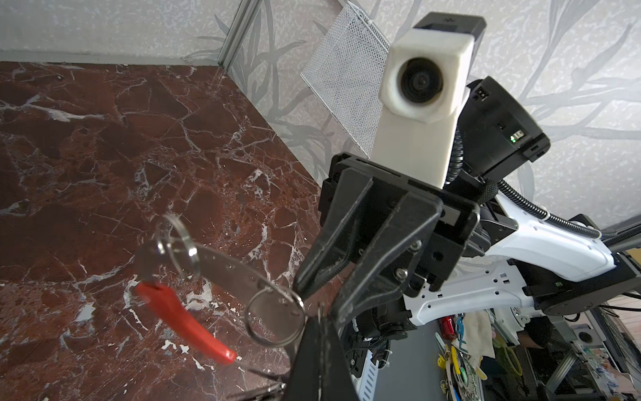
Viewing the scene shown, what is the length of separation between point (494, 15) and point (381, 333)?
0.668 m

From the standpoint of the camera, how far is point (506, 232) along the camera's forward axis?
0.248 meters

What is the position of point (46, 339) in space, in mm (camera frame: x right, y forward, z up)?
(-300, 253, -141)

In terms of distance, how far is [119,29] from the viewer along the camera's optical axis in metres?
0.477

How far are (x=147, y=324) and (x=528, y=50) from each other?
0.826 m

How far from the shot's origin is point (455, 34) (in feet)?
0.324

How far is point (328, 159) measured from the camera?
2.514ft

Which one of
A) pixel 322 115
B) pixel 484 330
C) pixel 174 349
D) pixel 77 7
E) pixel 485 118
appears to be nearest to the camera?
pixel 485 118

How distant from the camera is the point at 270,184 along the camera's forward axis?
0.596m

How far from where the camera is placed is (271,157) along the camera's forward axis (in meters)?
0.652

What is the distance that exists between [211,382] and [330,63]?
2.226 feet

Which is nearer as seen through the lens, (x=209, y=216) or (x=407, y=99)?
(x=407, y=99)

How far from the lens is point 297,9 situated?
2.035ft

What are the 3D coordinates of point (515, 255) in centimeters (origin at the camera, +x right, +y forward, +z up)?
(23.3, 27.6, -6.1)

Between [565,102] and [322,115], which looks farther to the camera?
[322,115]

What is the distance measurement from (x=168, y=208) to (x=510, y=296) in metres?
0.583

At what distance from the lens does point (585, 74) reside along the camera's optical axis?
465mm

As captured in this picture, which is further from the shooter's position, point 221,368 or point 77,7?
point 77,7

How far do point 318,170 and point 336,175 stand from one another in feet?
2.072

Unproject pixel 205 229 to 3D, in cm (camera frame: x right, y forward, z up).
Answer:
(-21.3, 42.8, -5.0)

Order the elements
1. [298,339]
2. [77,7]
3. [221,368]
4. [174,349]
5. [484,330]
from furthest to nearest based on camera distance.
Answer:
[484,330] > [77,7] > [221,368] > [174,349] > [298,339]

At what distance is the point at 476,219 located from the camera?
0.450ft

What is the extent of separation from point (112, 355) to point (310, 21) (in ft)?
2.450
